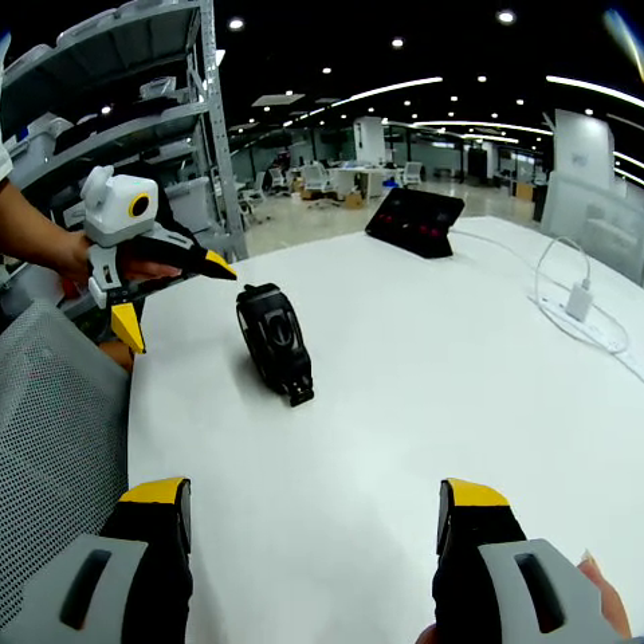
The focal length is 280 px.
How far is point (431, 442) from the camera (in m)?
0.20
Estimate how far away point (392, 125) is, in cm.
448.6
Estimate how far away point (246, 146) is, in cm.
464.0
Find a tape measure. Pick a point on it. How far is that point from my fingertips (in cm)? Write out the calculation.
Where the fingertips would meet: pixel (323, 471), depth ≈ 12.5 cm
Tape measure: pixel (273, 338), depth ≈ 23.7 cm
Ahead = object depth − fingertip depth = 23.7 − 12.5 = 11.2 cm
Right of the fingertips ≈ -3.9 cm
Down from the fingertips ≈ -6.4 cm
Total distance = √(ahead² + right² + down²) = √(11.2² + (-3.9)² + (-6.4)²) = 13.5 cm
